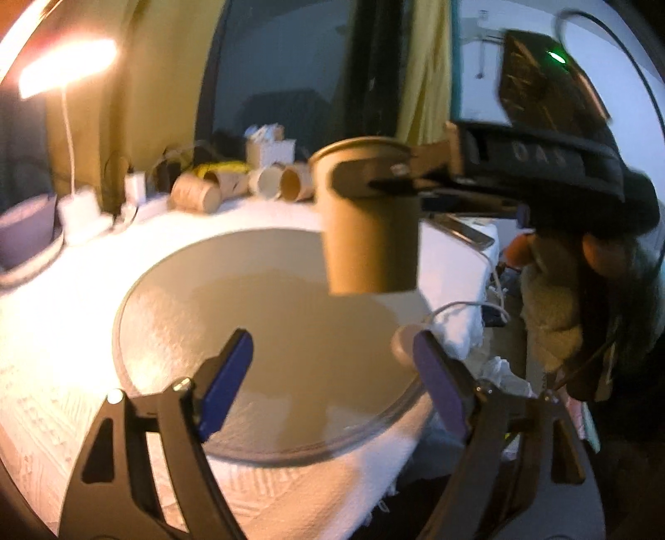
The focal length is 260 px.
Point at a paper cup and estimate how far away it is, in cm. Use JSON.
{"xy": [370, 235], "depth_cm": 11.5}
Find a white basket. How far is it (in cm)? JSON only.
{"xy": [262, 154], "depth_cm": 52.7}
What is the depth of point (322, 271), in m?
0.28
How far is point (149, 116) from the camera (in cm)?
33.4
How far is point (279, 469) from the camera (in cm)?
10.4
